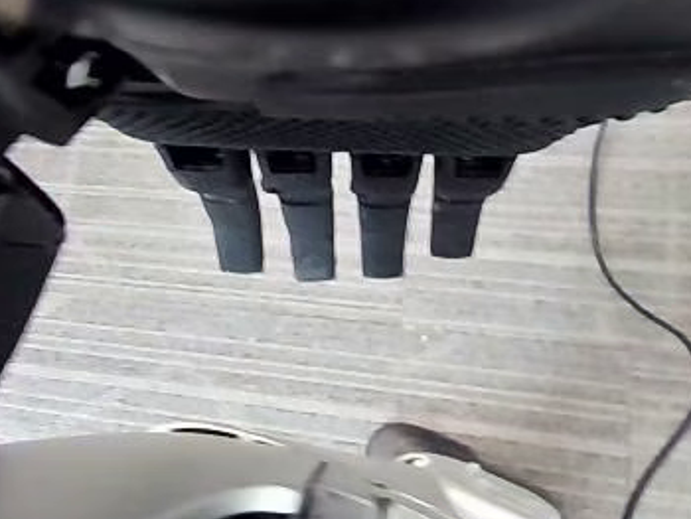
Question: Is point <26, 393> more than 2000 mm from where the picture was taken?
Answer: No.

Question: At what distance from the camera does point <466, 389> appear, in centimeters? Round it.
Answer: Depth: 65 cm.

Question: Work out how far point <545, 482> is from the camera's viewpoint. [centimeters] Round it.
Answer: 62 cm or so.

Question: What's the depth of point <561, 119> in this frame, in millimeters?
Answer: Around 78 mm.

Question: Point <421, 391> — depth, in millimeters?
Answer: The camera is 661 mm from point <421, 391>.

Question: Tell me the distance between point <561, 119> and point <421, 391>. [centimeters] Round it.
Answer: 61 cm

